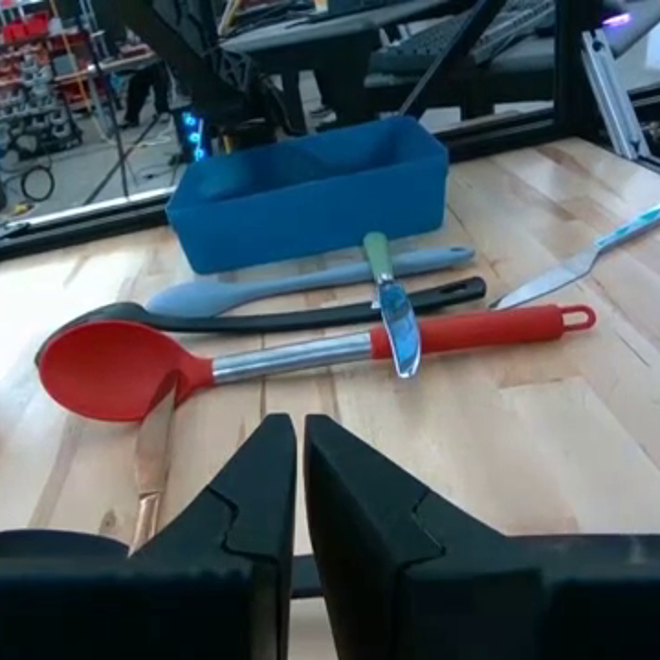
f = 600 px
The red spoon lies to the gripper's left.
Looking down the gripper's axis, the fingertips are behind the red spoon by 25.6 cm.
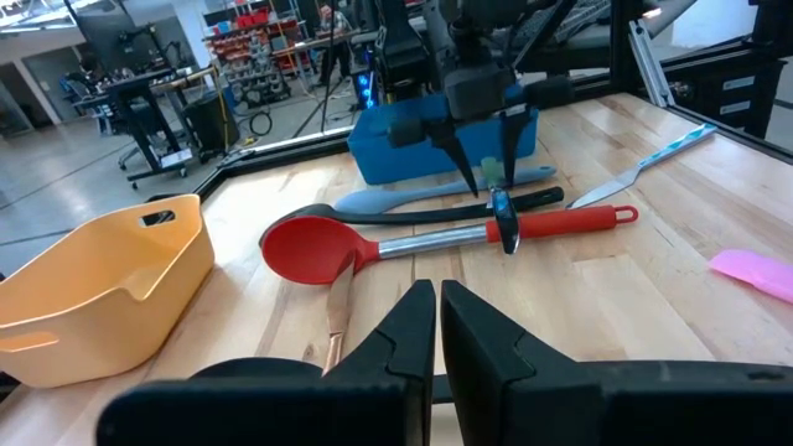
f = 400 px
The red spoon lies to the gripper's left.
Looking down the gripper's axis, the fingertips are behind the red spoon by 25.9 cm.
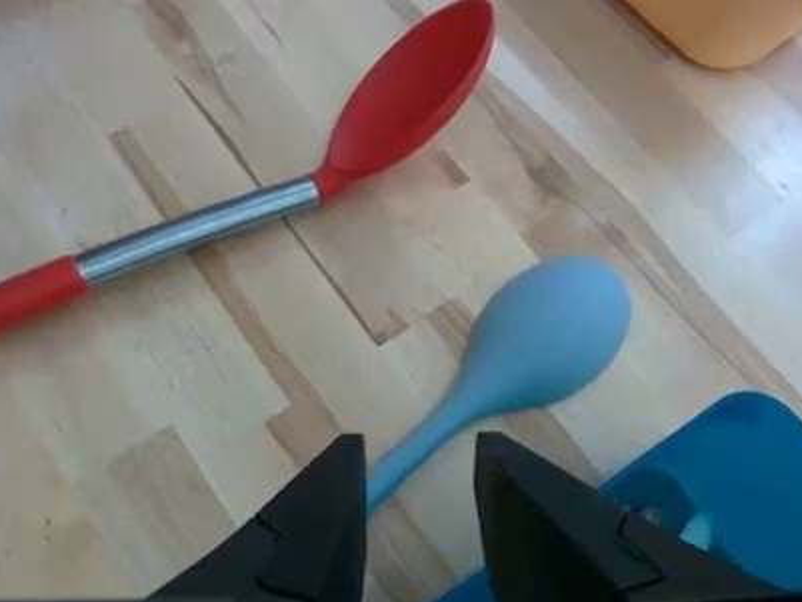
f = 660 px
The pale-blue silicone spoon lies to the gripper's right.
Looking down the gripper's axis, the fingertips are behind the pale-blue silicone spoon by 16.8 cm.
